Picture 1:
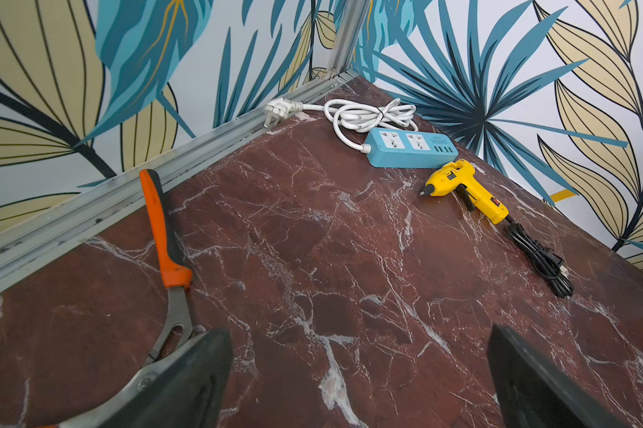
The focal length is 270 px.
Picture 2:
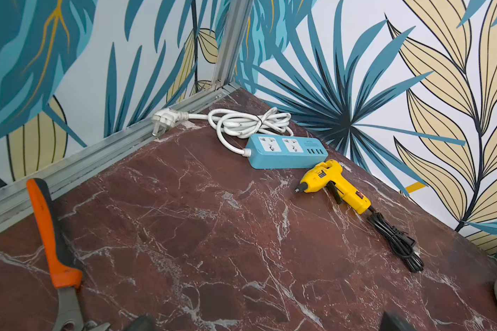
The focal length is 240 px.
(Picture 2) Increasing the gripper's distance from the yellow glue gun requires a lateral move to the left.
